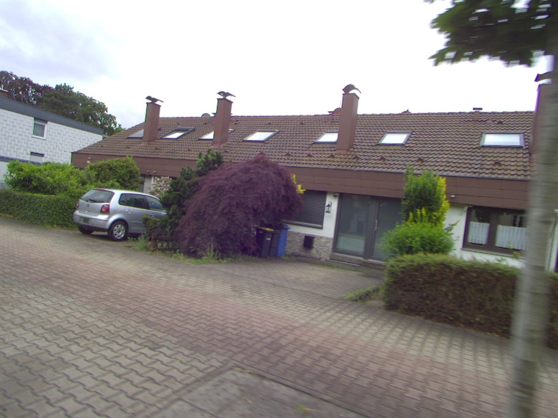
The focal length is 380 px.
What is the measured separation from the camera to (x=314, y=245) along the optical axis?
44.0 ft

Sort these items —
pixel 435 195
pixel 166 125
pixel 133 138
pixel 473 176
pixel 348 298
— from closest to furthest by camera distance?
1. pixel 348 298
2. pixel 435 195
3. pixel 473 176
4. pixel 133 138
5. pixel 166 125

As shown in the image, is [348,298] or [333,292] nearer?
[348,298]

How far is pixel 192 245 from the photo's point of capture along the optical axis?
9712mm

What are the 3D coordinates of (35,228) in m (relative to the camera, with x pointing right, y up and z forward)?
(-7.43, -0.57, 10.91)

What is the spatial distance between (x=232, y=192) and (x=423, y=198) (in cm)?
514

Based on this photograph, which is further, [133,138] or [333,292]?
[133,138]

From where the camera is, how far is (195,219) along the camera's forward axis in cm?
988

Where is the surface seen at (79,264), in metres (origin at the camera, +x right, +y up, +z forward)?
(-3.77, -1.02, 6.83)

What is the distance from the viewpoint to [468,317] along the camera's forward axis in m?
5.99

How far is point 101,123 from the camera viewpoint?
227ft

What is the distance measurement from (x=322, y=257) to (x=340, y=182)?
2581mm

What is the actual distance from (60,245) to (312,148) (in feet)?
32.5

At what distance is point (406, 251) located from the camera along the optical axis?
7.09 metres

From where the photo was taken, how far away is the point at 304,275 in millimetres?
9303

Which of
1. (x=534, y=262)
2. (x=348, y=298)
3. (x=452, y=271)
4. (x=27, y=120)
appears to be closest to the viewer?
(x=534, y=262)

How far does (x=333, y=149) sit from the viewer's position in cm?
1490

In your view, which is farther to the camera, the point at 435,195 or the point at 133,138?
the point at 133,138

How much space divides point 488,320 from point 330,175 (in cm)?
761

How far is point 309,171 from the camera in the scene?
1334 centimetres

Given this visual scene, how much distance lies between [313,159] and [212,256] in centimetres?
652

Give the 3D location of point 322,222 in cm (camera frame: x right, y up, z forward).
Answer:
(150, -47, 1333)

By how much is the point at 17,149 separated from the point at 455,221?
104 ft
